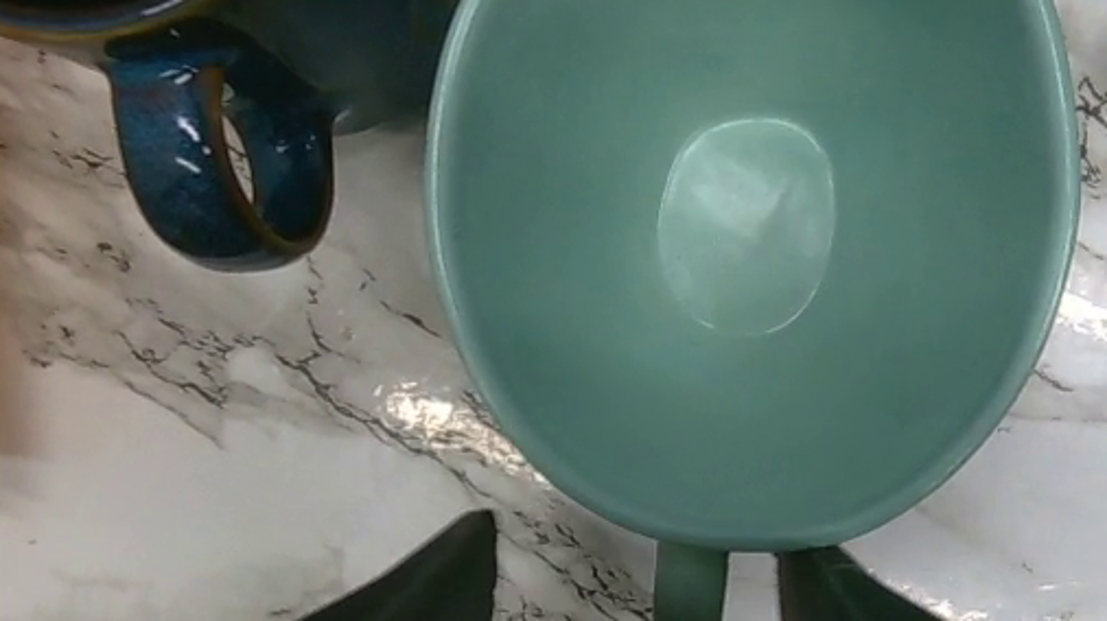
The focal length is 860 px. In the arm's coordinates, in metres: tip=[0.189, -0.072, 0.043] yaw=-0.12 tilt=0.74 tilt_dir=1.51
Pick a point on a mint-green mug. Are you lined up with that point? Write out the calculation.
Mint-green mug: pixel (758, 156)
Going straight down, the gripper lands at: (651, 498)
Offset right in the picture ≈ 0.022 m
Offset up in the picture ≈ 0.070 m
Picture right, in the arm's axes = (cos(yaw), sin(yaw)) = (cos(-0.12), sin(-0.12)) = (0.993, -0.120)
Picture up, in the arm's axes = (-sin(yaw), cos(yaw)) = (0.120, 0.993)
Move = offset right × picture right + offset up × picture up = 0.022 × (0.993, -0.120) + 0.070 × (0.120, 0.993) = (0.030, 0.067) m
Target = tip + move = (0.189, -0.072) + (0.030, 0.067) = (0.219, -0.005) m
Length of the move = √(0.030² + 0.067²) = 0.073 m
Lined up (within 0.02 m)? 0.073 ≥ 0.02, so no
